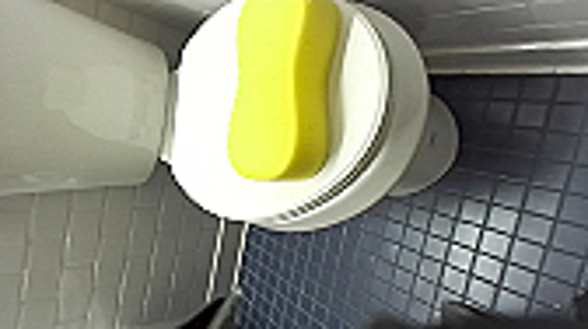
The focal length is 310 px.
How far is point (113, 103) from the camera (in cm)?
63.6
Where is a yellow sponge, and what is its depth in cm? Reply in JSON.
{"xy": [288, 26], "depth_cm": 33.9}
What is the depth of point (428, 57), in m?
0.658
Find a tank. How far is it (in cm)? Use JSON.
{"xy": [85, 75], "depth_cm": 59.3}
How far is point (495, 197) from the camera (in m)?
0.611
